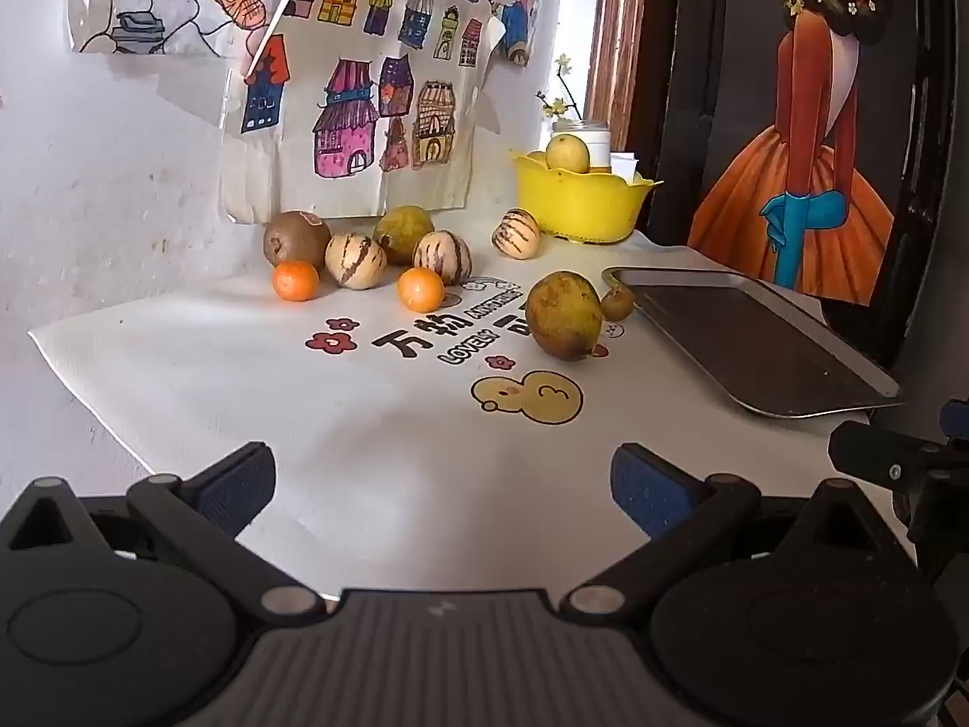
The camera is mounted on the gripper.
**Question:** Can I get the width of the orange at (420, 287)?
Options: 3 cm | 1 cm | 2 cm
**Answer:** 3 cm

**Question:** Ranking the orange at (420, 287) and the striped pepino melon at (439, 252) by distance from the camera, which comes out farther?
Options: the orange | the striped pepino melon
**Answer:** the striped pepino melon

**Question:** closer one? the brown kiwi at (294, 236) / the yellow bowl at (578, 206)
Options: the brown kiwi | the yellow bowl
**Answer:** the brown kiwi

